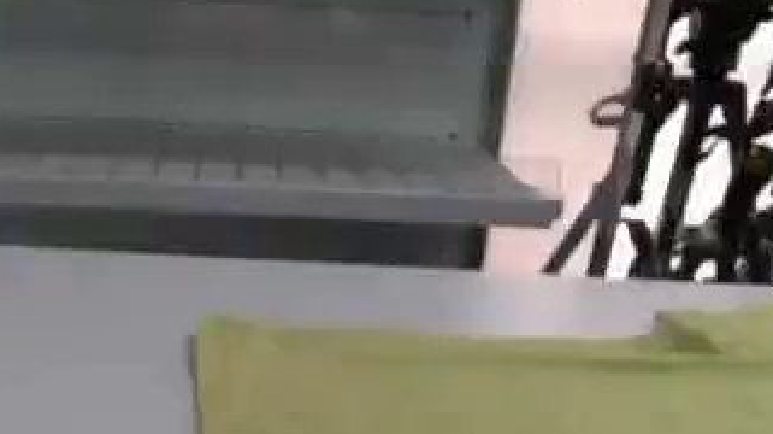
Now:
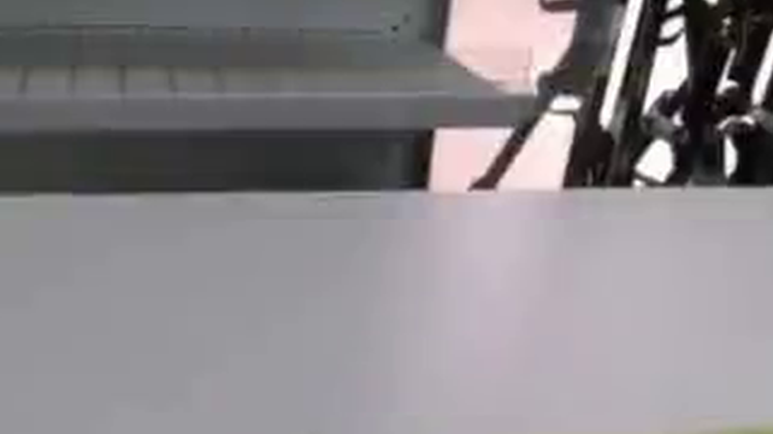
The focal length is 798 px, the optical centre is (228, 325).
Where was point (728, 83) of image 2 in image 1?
[771, 199]
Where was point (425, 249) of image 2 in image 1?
[380, 307]
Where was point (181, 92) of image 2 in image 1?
[246, 183]
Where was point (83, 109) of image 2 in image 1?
[160, 193]
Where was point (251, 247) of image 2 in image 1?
[244, 296]
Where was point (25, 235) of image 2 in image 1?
[76, 276]
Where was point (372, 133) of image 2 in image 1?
[429, 226]
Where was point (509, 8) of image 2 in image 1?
[559, 123]
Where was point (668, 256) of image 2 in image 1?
[583, 326]
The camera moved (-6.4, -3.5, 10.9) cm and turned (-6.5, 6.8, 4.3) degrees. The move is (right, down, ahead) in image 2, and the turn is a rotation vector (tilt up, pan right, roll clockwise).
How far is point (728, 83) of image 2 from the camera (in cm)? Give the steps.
Match in image 1: (771, 199)
Lens distortion: small
With the camera's turn undone = (771, 199) rotated by (6.5, -6.8, -4.3) degrees = (641, 81)
Parallax in x = 641 - 728 = -87 px
Pixels from centre = 641 - 228 = 413 px
Depth = (focal length · move right - pixels from centre · move ahead) / parallax = (798 · (-6.4) - 413 · 10.9) / (-87) = (-5107.2 - 4501.7) / (-87) = -9608.9 / (-87) = 110.4 cm
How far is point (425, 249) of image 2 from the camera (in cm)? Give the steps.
Match in image 1: (380, 307)
Lens distortion: small
With the camera's turn undone = (380, 307) rotated by (6.5, -6.8, -4.3) degrees = (279, 209)
Parallax in x = 279 - 425 = -146 px
Pixels from centre = 279 - 228 = 51 px
Depth = (focal length · move right - pixels from centre · move ahead) / parallax = (798 · (-6.4) - 51 · 10.9) / (-146) = (-5107.2 - 555.9) / (-146) = -5663.1 / (-146) = 38.8 cm
